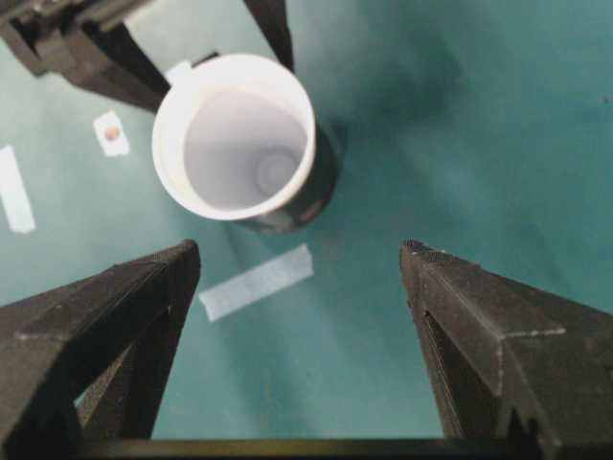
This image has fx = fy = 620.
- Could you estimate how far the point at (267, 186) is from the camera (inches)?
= 13.3
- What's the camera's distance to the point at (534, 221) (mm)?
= 333
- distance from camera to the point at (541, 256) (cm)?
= 32.9
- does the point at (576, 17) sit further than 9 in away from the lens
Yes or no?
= Yes.
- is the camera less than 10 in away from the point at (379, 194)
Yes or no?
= No.
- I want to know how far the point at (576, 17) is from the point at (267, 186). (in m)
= 0.195
